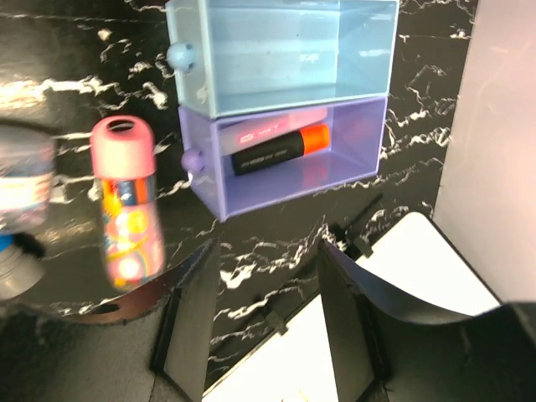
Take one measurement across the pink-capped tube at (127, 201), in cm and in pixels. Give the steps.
True span ≈ 3.8 cm
Edges: (102, 204), (154, 199)
Apparent span = √((154 - 102)² + (204 - 199)²) = 52 px
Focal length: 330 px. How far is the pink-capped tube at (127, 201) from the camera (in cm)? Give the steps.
Depth = focal length × true span / apparent span = 330 × 3.8 / 52 = 24.1 cm
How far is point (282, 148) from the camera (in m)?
0.318
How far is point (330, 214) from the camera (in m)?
0.414
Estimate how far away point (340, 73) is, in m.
0.329
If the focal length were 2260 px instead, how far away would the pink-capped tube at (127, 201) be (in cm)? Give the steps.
Depth = focal length × true span / apparent span = 2260 × 3.8 / 52 = 165.2 cm
